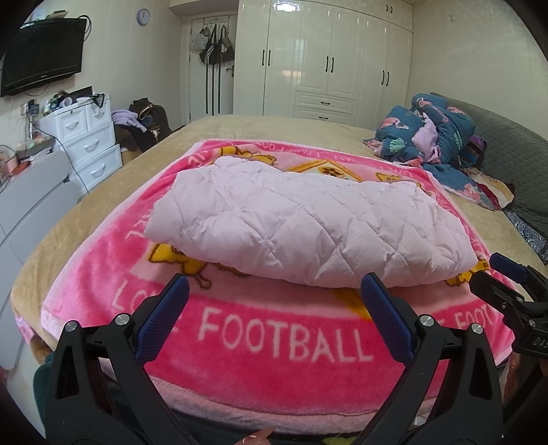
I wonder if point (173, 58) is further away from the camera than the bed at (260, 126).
yes
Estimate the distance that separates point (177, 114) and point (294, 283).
355cm
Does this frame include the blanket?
yes
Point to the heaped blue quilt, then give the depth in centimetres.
(441, 136), 86cm
